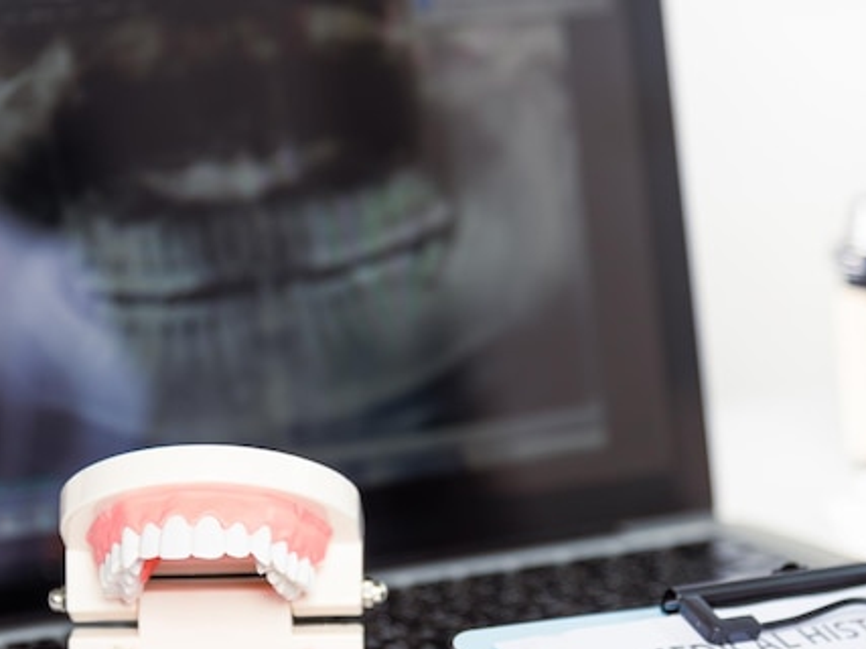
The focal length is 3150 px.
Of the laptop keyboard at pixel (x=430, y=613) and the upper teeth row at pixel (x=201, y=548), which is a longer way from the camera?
the laptop keyboard
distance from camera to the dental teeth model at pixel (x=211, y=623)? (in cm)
roughly 87.9 cm
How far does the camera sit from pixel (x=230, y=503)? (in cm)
roughly 84.8 cm
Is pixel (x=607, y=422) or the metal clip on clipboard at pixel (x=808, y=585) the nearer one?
the metal clip on clipboard at pixel (x=808, y=585)
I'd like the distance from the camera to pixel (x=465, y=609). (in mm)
roughly 1050 mm
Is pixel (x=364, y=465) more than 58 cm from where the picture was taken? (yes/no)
yes
